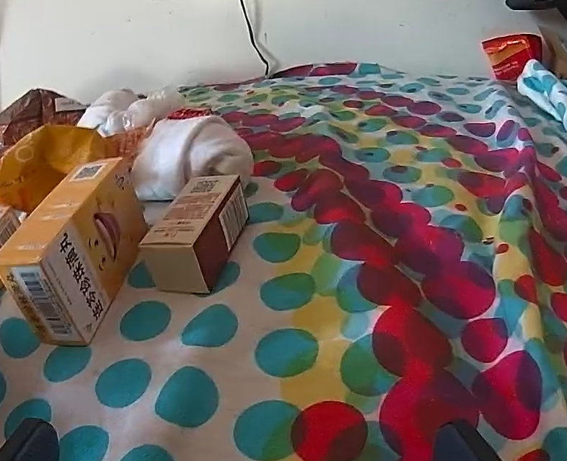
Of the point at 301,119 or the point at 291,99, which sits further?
the point at 291,99

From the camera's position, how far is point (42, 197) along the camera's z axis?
260 mm

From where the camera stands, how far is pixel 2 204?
0.24 m

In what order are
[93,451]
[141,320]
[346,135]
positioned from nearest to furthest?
[93,451] < [141,320] < [346,135]

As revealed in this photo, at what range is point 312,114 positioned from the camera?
0.36 m

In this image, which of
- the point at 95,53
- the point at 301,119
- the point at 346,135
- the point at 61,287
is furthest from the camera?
the point at 95,53

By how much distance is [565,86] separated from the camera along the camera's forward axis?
1.045 feet

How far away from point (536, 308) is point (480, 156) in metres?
0.17

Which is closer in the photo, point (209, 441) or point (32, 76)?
point (209, 441)

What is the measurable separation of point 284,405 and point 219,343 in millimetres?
39

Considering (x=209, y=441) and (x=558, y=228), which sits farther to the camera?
(x=558, y=228)

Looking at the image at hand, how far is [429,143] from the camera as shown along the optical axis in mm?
304

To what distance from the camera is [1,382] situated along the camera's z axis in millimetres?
159

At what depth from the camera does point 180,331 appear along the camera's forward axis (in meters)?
0.18

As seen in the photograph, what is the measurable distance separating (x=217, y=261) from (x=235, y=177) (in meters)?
0.05

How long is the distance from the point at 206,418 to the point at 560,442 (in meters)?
0.12

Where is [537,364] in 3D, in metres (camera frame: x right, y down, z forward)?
(0.083, 0.040, 0.122)

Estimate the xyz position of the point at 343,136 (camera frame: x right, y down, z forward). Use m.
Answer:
(0.044, -0.069, 0.318)

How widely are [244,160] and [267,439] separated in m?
0.16

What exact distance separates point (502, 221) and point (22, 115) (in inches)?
15.75

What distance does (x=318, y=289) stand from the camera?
0.19m

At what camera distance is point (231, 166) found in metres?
0.24

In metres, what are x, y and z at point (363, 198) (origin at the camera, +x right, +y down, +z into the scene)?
(0.045, -0.019, 0.247)
